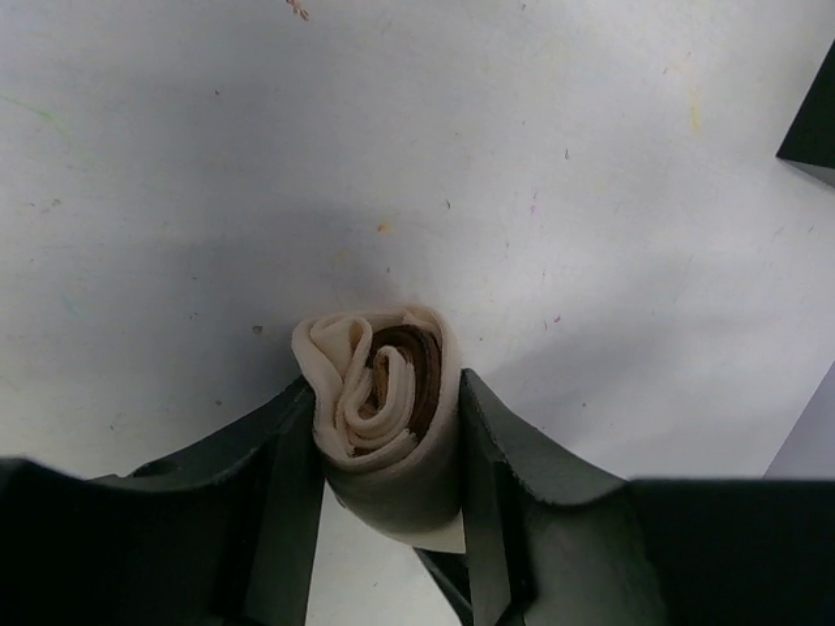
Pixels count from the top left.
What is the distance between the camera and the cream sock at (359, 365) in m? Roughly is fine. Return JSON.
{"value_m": 0.13}
